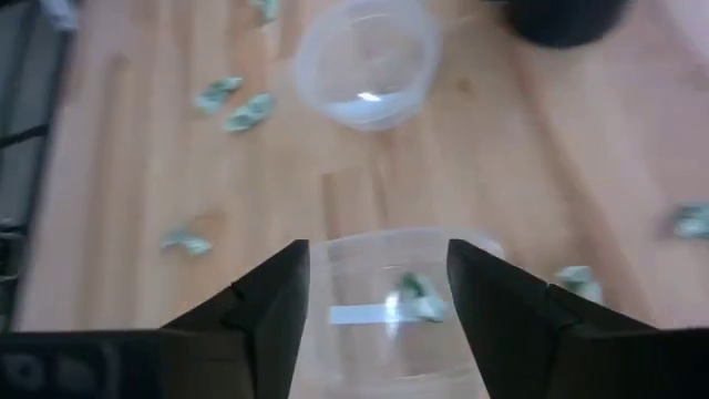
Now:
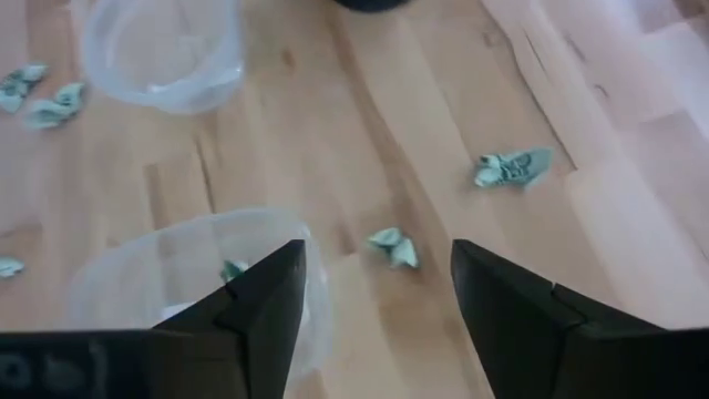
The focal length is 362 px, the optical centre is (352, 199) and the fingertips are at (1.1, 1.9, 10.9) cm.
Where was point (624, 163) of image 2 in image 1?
out of view
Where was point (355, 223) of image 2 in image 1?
[530, 255]
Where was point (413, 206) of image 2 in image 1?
[598, 249]
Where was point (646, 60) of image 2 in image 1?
out of view
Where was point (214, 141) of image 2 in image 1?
[388, 159]
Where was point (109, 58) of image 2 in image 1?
[313, 74]
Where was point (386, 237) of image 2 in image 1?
[577, 275]
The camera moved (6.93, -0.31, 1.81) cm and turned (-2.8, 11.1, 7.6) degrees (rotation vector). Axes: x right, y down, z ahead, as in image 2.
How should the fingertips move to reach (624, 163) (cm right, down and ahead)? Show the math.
In image 1: out of view, so can't triangulate
Estimated depth ≈ 21.6 cm
Right of the camera ≈ 16.4 cm
Down from the camera ≈ -2.2 cm
Offset = (right, down, depth) − fingertips = (16.4, -2.2, 21.6) − (1.1, 1.9, 10.9) = (15.3, -4.1, 10.7) cm
Would the fingertips close on that exact spot? no
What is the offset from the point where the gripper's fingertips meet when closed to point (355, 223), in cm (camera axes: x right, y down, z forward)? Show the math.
In image 1: (530, 255)
Lens distortion: small
Without the rotation = (530, 255) rotated by (2.8, -11.1, -7.6) degrees = (453, 216)
Shift in x = 453 − 355 = 98 px
Pixels from centre = 453 − 352 = 101 px
Depth = (focal length × move right − pixels from centre × move ahead) / shift = (362 × 6.93 − 101 × 1.81) / 98 = (2508.66 − 182.81) / 98 = 2325.85 / 98 = 23.7 cm
Right of the camera = (x − centre x) × depth / focal length = (355 − 352) × 23.7 / 362 = 0.2 cm
Down from the camera = (y − centre y) × depth / focal length = (223 − 199) × 23.7 / 362 = 1.6 cm
Offset = (right, down, depth) − fingertips = (0.2, 1.6, 23.7) − (1.1, 1.9, 10.9) = (-0.9, -0.3, 12.8) cm
Would the fingertips close on that exact spot? no
